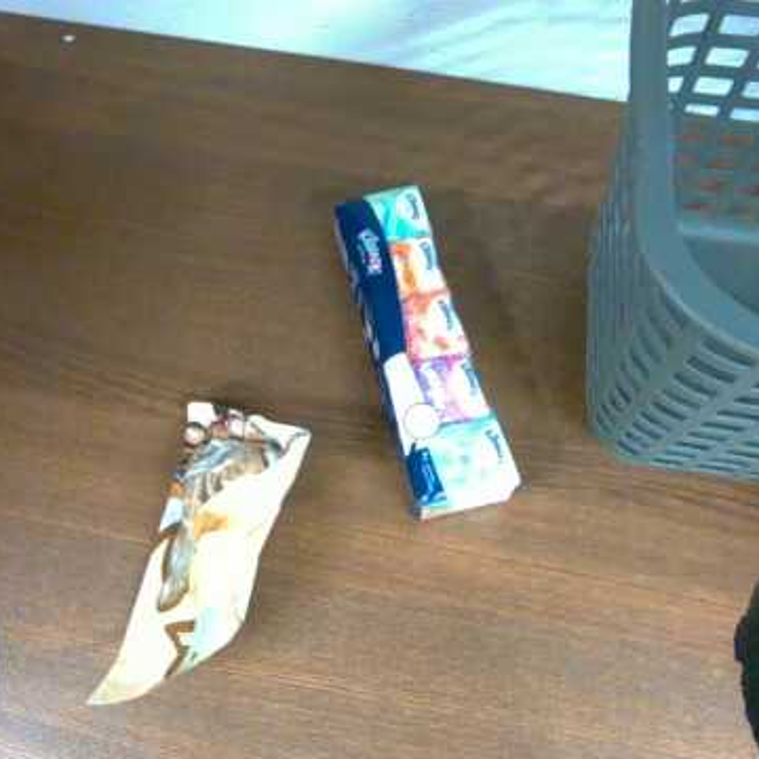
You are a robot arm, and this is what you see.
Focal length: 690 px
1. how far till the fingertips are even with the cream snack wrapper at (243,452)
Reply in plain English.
In the pointing direction, the distance still to close between the jaws and the cream snack wrapper at (243,452) is 337 millimeters.
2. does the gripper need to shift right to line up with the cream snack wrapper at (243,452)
Nope.
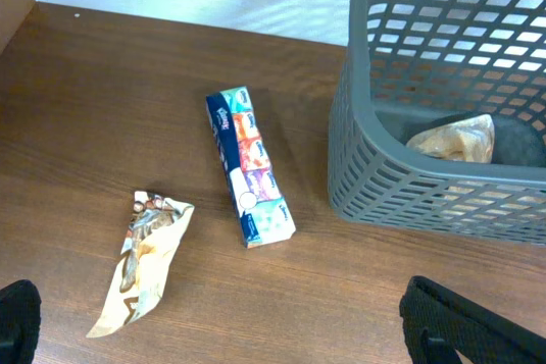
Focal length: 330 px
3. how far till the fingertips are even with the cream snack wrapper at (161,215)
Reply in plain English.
In the pointing direction, the distance still to close between the jaws and the cream snack wrapper at (161,215) is 337 millimeters.
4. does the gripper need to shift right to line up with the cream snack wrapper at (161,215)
Nope.
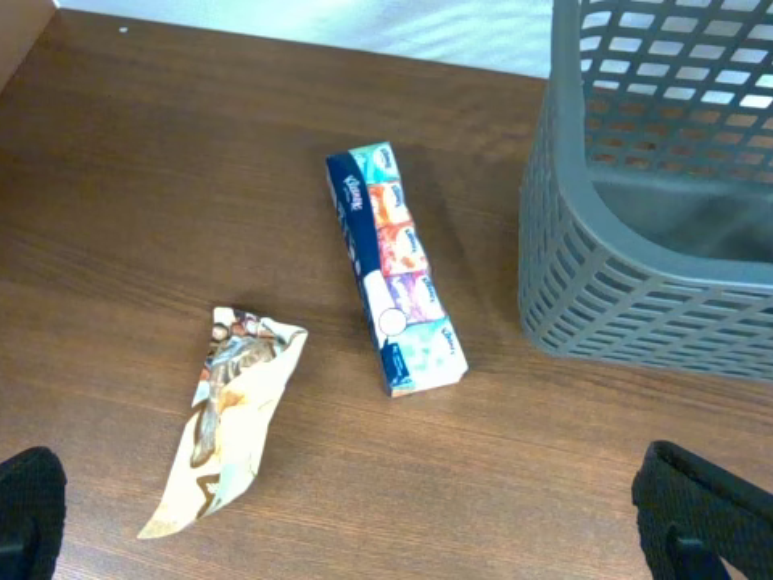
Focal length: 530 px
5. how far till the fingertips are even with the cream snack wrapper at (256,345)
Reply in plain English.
In the pointing direction, the distance still to close between the jaws and the cream snack wrapper at (256,345) is 338 millimeters.
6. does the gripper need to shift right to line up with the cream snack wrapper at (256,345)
Nope.
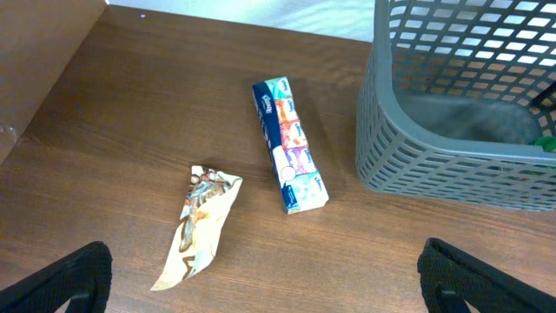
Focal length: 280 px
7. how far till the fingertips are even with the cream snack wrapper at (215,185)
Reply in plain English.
In the pointing direction, the distance still to close between the jaws and the cream snack wrapper at (215,185) is 338 millimeters.
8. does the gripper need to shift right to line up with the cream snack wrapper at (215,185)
Nope.
